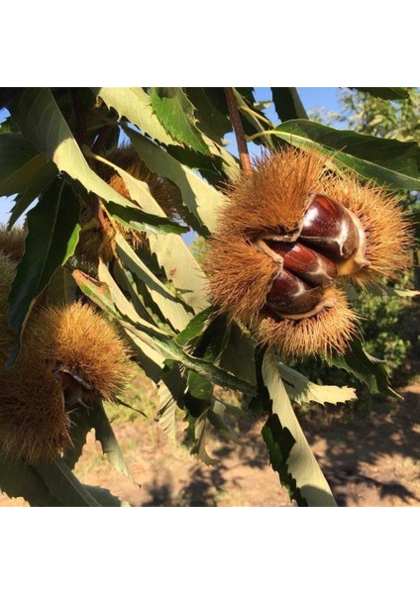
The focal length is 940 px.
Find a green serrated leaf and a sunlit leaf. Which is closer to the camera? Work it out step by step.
Green serrated leaf: pixel (44, 248), depth ≈ 38.1 cm
Sunlit leaf: pixel (169, 247), depth ≈ 43.4 cm
Depths: 38.1 < 43.4
Answer: green serrated leaf
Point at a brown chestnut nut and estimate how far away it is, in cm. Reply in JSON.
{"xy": [305, 262], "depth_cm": 33.0}
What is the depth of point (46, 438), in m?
0.395
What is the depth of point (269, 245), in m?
0.338
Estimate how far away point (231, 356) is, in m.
0.417
